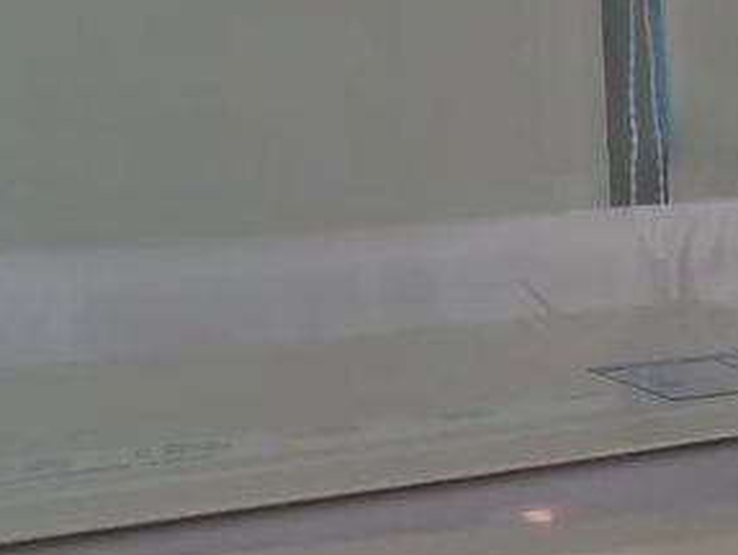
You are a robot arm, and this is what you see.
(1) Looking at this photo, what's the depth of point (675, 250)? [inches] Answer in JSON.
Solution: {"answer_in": 23.2}
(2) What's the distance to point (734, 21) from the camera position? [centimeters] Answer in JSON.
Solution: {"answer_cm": 87.5}
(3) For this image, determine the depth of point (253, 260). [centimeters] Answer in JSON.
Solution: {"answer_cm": 54.5}
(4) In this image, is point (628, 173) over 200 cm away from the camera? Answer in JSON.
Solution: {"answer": false}
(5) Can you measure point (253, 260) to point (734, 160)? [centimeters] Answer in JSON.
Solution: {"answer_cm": 52.1}
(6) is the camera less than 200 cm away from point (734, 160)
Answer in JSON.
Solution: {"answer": true}
